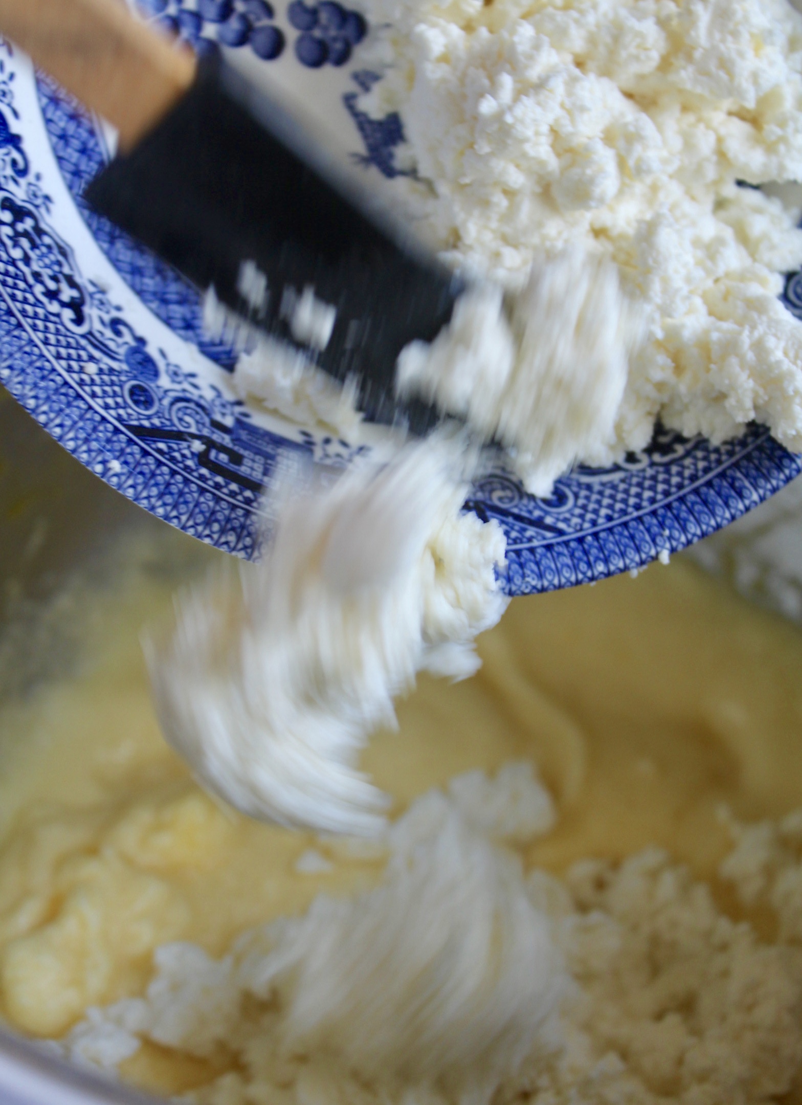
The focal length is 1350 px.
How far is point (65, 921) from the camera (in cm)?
33.3
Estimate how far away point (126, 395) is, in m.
0.283
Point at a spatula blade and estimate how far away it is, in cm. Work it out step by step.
Location: (279, 236)
Edges: (156, 129), (434, 415)
Size in the image = sqrt((434 - 156)^2 + (415 - 129)^2) = 399 px
True size ≈ 8.0 cm
Distance = focal length * true size / size in the image = 1350 * 8.0 / 399 = 27.1 cm
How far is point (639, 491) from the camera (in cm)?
29.4
